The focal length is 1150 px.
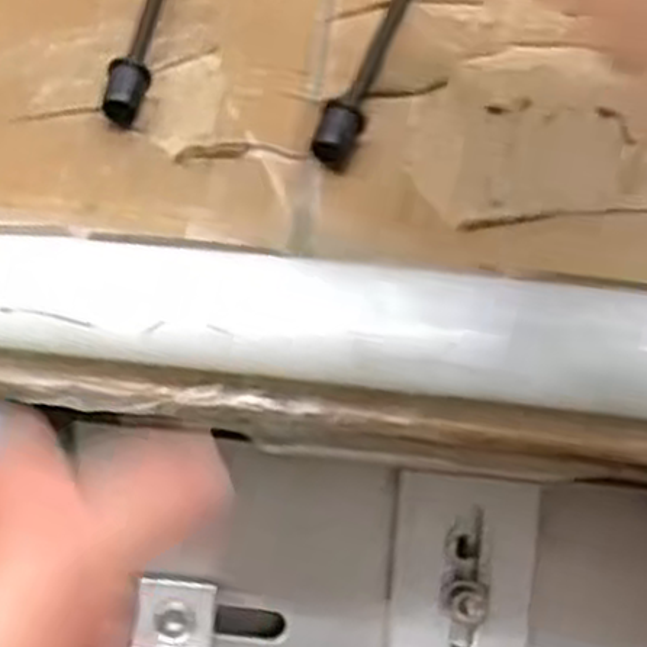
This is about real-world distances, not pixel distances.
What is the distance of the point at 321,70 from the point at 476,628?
0.15 meters

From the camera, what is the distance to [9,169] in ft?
0.85

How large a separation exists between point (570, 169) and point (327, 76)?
0.06 m

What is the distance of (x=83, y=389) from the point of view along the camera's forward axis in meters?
0.24

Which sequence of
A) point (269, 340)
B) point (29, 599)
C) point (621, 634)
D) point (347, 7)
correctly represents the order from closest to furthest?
point (29, 599) → point (269, 340) → point (347, 7) → point (621, 634)

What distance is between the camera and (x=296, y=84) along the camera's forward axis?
275 millimetres

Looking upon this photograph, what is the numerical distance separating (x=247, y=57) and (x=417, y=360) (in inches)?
3.55

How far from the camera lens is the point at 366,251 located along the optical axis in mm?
258

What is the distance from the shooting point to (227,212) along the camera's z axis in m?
0.26

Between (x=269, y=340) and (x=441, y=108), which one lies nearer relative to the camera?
(x=269, y=340)

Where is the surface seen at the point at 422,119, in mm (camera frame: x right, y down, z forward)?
(23, -47, 274)

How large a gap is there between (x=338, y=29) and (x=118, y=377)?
10.4cm

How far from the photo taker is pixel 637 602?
12.68 inches

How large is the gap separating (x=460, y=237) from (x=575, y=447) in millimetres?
53

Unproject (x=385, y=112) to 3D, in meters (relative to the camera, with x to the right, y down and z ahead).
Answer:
(0.014, -0.049, 0.273)

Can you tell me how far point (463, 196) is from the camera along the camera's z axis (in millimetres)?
266

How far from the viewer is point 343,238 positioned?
0.26 meters

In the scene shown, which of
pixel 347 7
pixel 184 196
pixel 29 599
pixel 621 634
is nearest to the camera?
pixel 29 599

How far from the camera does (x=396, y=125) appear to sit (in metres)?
0.27

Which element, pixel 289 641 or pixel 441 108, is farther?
pixel 289 641

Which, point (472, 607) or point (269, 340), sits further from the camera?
point (472, 607)

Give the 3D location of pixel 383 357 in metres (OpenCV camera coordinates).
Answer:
(0.012, 0.007, 0.234)

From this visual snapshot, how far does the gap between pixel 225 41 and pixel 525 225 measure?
3.29 inches
